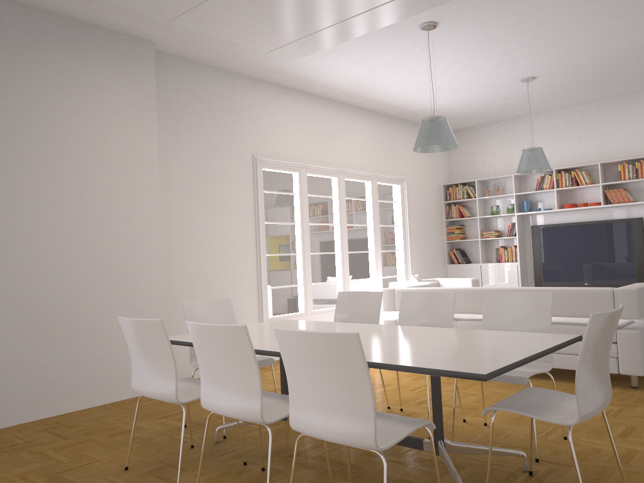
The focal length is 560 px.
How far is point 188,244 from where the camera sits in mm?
6022

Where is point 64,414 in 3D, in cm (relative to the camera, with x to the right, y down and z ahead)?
(-218, 157, 472)

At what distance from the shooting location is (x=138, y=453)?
3.66m

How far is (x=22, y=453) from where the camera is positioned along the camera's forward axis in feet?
12.3

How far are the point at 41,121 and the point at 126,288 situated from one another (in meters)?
1.66

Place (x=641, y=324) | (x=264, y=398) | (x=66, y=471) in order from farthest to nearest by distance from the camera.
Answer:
(x=641, y=324) > (x=66, y=471) > (x=264, y=398)

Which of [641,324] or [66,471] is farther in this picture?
[641,324]

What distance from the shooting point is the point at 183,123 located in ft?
20.0

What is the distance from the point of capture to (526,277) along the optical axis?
938 centimetres

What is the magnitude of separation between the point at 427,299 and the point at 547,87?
5051 mm

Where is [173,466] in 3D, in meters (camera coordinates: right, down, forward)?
(-0.90, 1.44, 3.38)

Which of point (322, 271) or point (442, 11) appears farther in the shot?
point (322, 271)

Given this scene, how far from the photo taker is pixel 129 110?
213 inches

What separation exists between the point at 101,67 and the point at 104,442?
3.33 metres

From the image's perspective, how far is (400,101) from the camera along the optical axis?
27.2 feet

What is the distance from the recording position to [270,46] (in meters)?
5.47

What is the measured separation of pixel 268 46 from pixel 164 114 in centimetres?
136

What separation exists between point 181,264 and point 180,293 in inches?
12.1

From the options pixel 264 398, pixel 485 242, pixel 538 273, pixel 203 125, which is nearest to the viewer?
pixel 264 398

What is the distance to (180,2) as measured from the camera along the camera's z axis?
4472 millimetres

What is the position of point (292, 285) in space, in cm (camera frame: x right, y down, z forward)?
(-39, 72, 722)

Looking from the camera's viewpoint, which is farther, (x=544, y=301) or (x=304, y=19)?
(x=304, y=19)

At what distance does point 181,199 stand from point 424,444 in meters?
3.88
